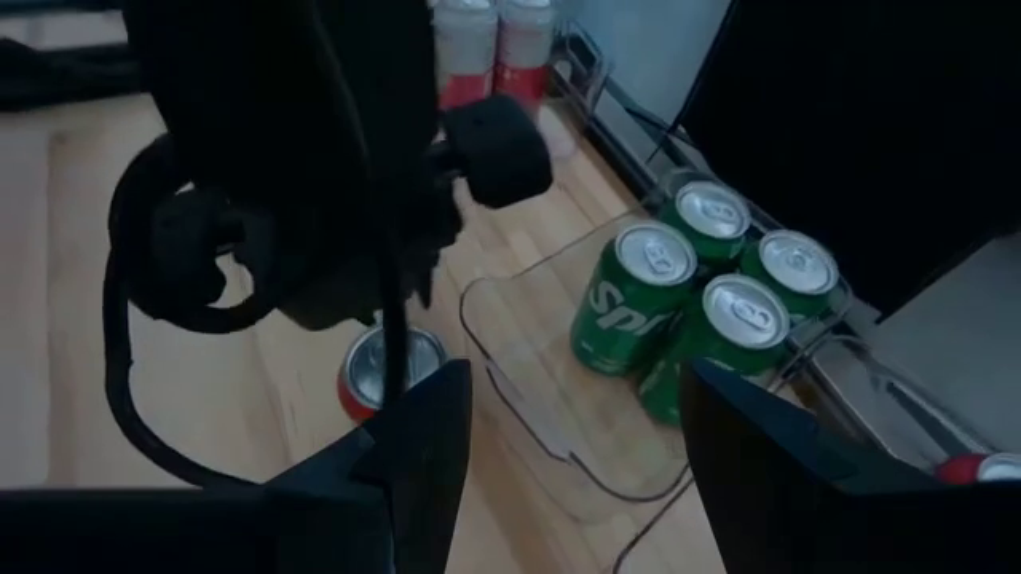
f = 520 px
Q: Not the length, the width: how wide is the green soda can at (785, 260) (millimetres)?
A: 60 mm.
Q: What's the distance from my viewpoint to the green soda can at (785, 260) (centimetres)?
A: 35.0 cm.
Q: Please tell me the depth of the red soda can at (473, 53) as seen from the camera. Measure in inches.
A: 20.6 in.
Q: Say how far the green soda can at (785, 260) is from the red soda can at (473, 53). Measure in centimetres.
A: 35.9 cm.
